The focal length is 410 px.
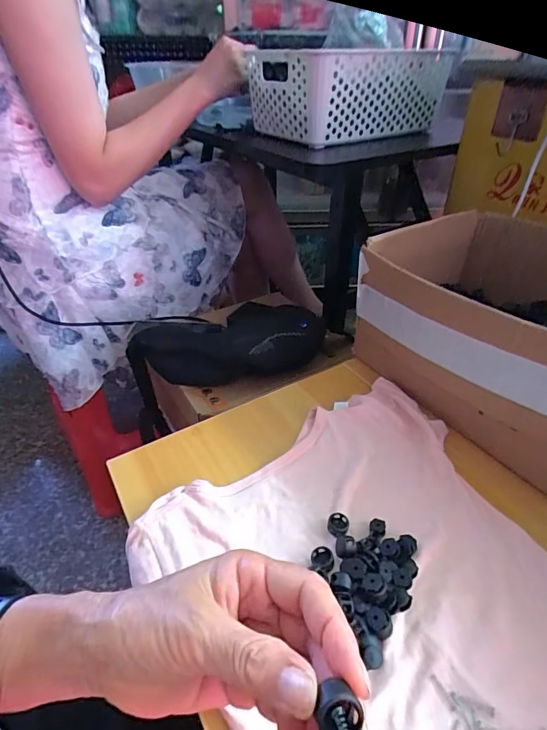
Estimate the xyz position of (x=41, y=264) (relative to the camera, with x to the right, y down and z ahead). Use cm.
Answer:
(-35.7, -15.5, 63.6)

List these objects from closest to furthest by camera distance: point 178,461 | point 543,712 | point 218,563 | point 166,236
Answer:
point 218,563
point 543,712
point 178,461
point 166,236

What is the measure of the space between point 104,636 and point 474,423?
351mm

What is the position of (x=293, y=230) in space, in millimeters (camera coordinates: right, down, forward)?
(69, -461, 1409)

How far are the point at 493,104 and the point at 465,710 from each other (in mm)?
649

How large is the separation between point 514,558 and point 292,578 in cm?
22.3

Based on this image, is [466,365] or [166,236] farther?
[166,236]

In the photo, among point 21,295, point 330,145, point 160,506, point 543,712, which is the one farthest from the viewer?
point 21,295

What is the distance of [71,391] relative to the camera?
73.3cm

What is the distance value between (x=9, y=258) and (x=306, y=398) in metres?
0.528

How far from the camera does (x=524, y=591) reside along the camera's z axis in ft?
0.984

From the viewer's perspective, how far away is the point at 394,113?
650 millimetres

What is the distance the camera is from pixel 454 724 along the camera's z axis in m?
0.243

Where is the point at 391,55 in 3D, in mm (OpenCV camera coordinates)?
(157, -413, 550)

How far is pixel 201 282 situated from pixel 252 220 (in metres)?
0.266

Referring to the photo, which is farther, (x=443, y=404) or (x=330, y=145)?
(x=330, y=145)

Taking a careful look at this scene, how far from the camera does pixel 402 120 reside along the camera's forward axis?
66.5cm

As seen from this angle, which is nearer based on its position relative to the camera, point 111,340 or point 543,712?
point 543,712

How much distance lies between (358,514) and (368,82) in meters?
0.568

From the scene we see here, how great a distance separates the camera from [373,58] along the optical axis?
55.1 cm

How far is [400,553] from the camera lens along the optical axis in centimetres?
31.2

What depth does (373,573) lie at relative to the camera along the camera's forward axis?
29.2 centimetres

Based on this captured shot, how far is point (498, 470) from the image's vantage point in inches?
15.53
